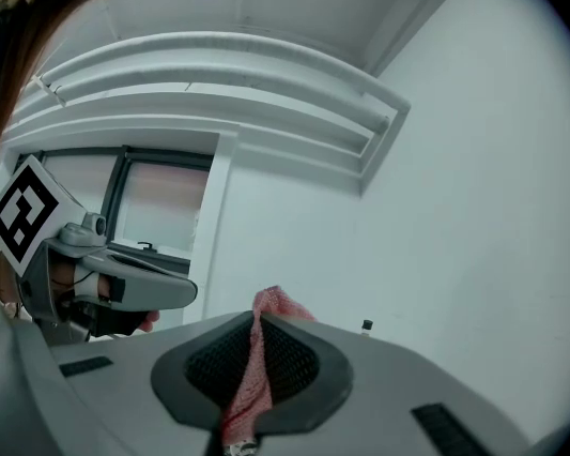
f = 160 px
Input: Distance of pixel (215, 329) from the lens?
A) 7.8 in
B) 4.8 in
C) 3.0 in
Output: C) 3.0 in
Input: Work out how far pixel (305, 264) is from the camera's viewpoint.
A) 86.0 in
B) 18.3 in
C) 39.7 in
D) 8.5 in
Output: C) 39.7 in
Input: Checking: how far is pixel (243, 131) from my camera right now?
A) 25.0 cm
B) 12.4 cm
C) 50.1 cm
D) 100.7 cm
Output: D) 100.7 cm
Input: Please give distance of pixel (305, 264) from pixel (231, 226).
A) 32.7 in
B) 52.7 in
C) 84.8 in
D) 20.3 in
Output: D) 20.3 in
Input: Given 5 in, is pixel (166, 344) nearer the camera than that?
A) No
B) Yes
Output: B) Yes
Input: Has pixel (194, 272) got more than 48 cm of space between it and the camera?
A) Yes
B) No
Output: A) Yes
